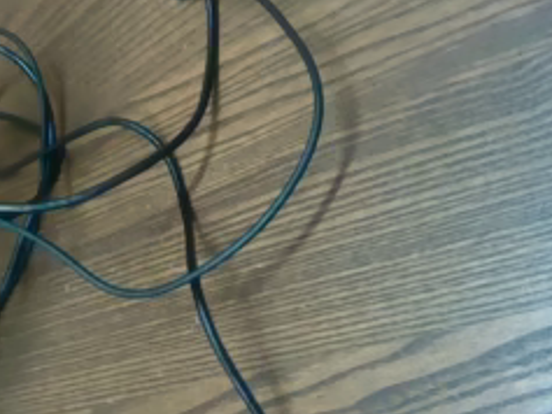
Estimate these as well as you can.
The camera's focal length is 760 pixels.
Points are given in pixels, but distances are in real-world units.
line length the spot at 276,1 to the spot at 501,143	136 mm
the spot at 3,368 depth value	436 mm
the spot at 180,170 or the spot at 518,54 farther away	the spot at 180,170
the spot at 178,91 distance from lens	398 mm
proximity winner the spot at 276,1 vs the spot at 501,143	the spot at 501,143
